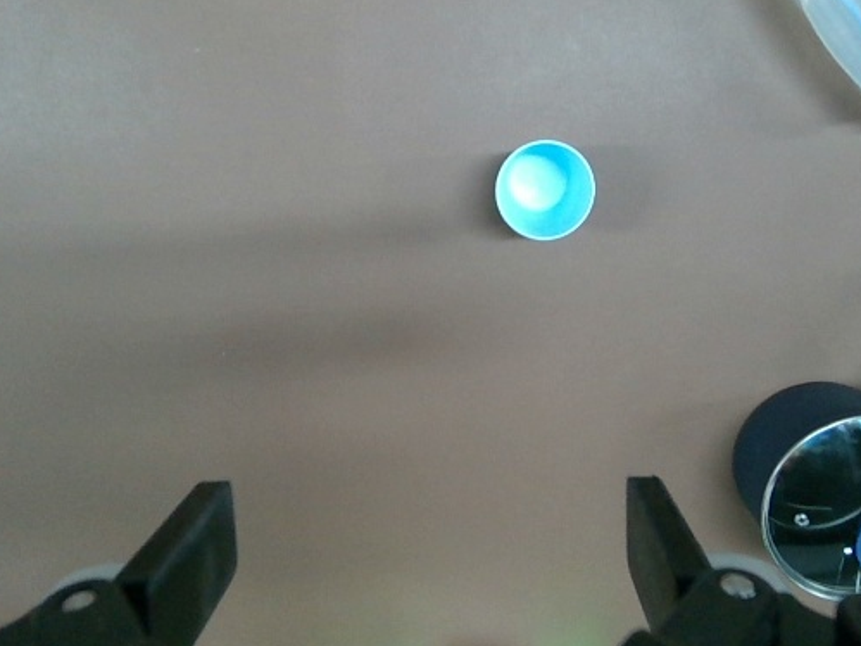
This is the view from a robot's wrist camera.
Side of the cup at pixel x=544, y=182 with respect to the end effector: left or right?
right
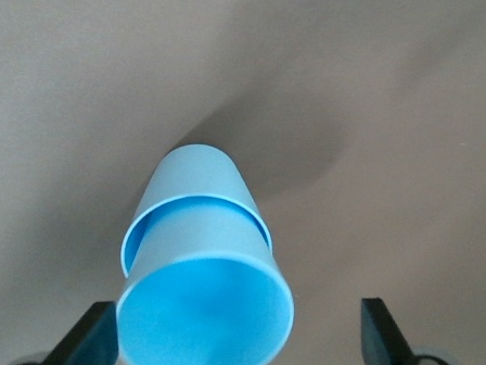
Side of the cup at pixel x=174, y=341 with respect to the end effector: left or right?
left
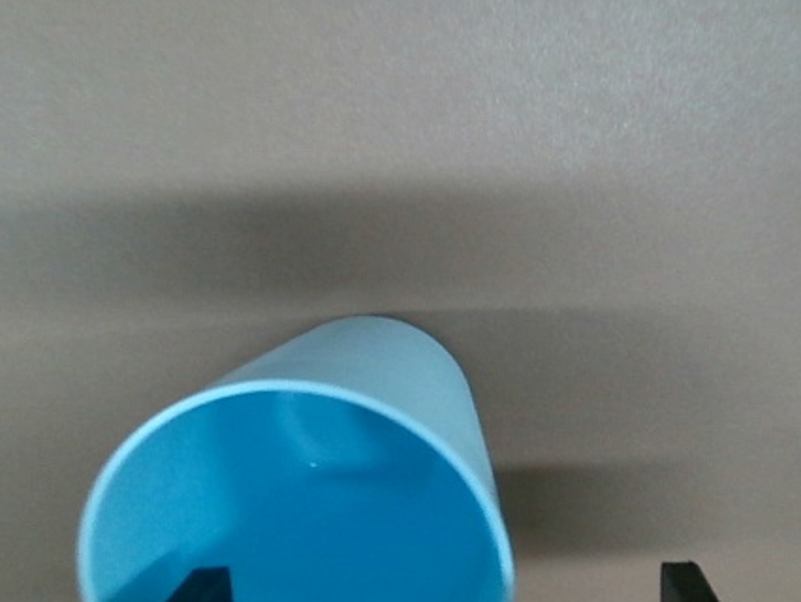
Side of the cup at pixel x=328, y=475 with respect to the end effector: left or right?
left
